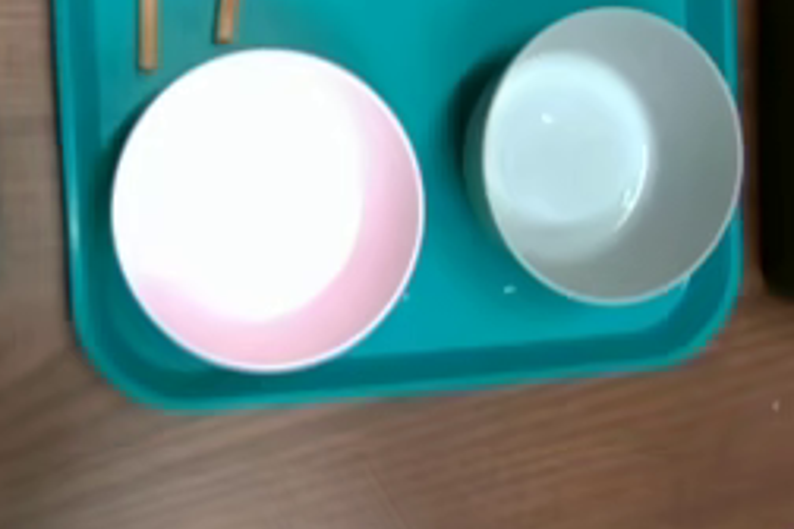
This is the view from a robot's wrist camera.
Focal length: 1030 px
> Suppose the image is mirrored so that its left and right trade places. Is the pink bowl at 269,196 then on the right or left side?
right
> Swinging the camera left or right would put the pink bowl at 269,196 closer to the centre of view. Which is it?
left
